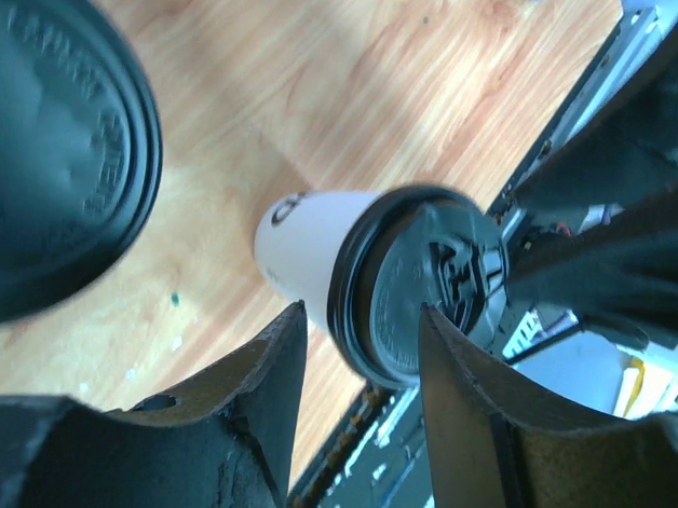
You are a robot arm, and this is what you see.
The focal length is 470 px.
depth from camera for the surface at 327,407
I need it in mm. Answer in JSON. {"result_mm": 327}
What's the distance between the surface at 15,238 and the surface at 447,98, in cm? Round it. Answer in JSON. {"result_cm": 29}
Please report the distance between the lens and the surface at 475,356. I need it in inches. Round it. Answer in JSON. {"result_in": 4}
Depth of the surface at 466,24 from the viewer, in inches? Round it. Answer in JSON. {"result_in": 13}
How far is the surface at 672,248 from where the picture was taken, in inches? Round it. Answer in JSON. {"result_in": 5}
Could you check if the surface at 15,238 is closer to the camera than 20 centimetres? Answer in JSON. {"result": true}
